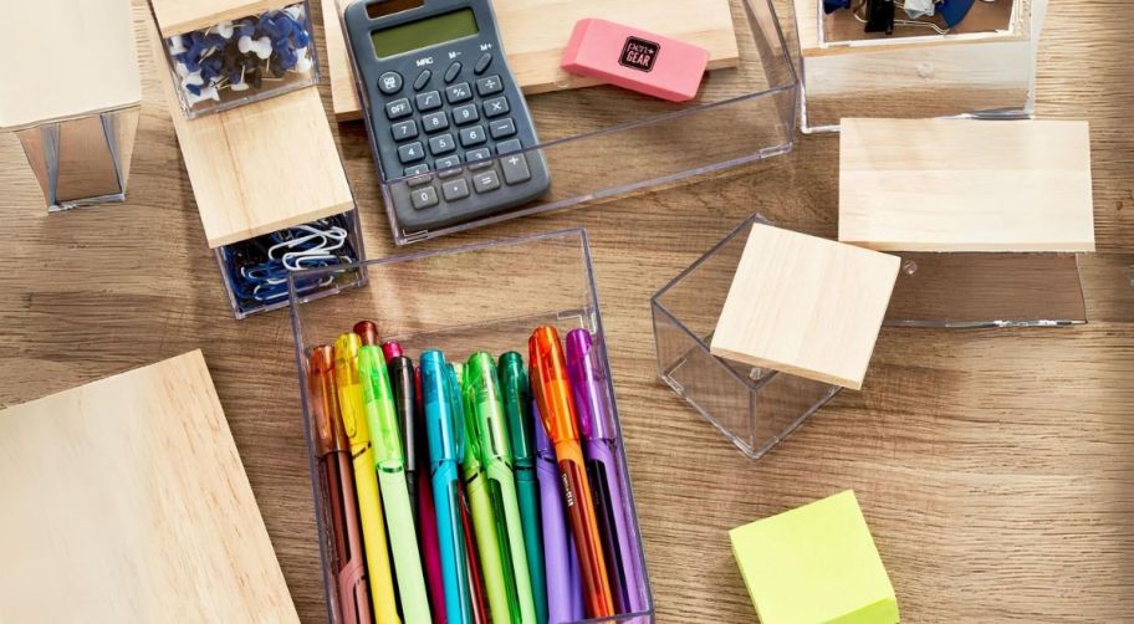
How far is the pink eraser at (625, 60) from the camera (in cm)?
97.1
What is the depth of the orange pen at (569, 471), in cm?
83.9
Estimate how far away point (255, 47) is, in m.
0.90
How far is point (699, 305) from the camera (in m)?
0.90
